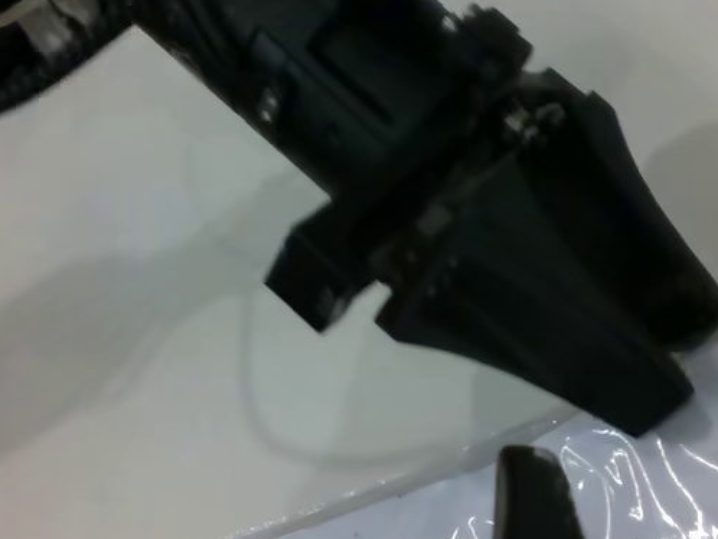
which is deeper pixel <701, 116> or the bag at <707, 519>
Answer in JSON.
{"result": "pixel <701, 116>"}
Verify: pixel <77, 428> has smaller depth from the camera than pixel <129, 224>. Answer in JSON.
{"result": true}
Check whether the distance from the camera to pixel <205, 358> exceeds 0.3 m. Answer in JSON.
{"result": true}
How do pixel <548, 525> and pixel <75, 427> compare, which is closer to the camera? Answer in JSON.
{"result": "pixel <548, 525>"}
